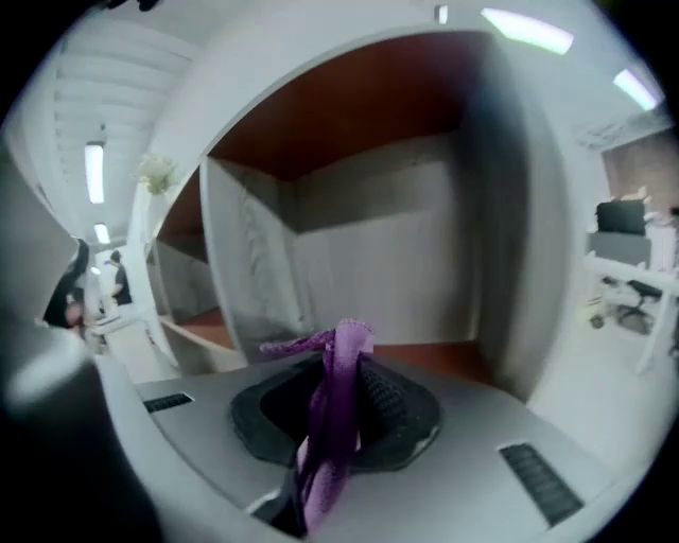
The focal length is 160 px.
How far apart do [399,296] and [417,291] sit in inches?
0.97

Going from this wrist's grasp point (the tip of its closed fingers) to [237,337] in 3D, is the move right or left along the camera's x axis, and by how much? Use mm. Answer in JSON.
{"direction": "left", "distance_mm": 93}

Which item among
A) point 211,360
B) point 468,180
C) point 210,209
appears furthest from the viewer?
point 211,360

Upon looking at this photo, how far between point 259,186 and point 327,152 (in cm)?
9.2

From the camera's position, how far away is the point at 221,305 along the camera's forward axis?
0.128m

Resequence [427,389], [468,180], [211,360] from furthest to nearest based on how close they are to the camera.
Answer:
[211,360] → [468,180] → [427,389]

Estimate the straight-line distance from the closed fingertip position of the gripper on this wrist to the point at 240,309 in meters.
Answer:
0.098

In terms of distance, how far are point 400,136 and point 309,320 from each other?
28.1 centimetres

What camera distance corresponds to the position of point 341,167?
0.191 metres

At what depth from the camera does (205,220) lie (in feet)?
0.381

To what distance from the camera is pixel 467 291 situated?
0.566ft

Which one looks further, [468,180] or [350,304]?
[350,304]

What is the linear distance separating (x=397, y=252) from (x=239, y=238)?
0.181m

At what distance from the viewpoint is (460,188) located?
148mm

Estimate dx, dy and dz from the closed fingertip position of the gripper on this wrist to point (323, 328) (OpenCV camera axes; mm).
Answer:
(-23, 42, 152)

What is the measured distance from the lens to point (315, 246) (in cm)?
22.9

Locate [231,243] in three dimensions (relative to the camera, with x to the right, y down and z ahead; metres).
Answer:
(-0.106, -0.027, 0.137)

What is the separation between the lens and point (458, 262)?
0.558 feet

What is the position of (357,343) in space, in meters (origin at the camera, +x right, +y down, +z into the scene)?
(0.011, 0.048, 0.101)

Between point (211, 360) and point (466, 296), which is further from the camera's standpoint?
point (211, 360)

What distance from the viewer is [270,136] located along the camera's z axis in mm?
115

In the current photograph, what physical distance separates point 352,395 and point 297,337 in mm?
144

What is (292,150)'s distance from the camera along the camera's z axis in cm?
14.6

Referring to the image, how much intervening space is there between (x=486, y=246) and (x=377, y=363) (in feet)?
0.559

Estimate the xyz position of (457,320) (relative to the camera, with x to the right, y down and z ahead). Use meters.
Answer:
(0.158, 0.067, 0.184)

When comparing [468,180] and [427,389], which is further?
[468,180]

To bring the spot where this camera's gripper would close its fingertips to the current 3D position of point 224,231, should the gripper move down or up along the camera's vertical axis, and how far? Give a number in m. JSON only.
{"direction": "up", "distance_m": 0.091}
